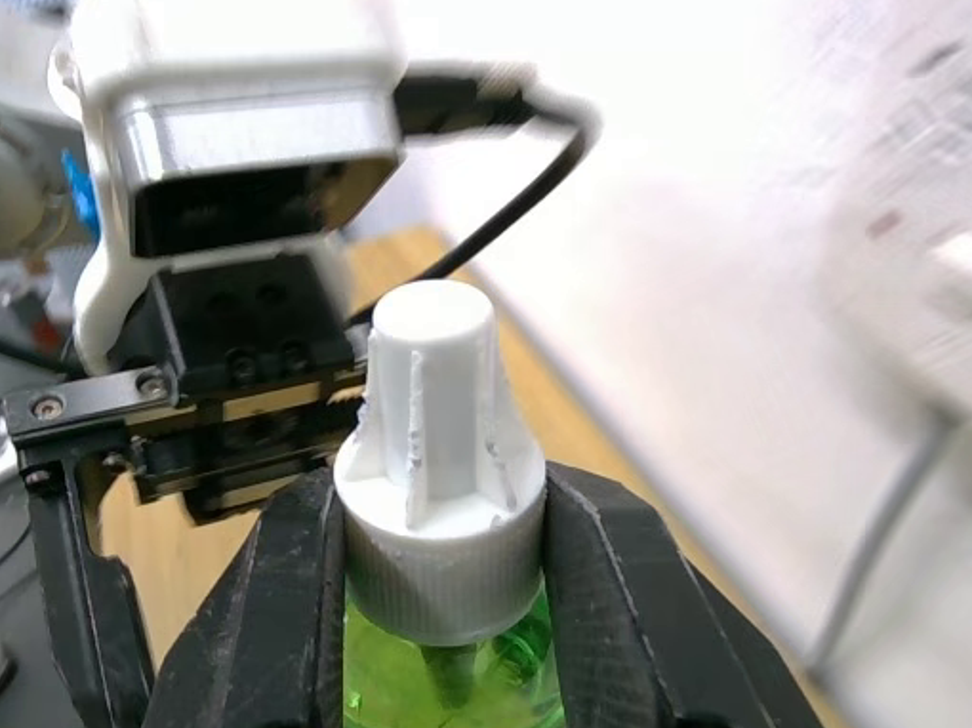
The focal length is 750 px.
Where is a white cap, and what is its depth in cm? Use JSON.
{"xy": [439, 469], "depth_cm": 8.2}
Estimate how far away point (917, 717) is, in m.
0.259
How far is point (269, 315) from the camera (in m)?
0.139
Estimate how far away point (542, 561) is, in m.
0.094
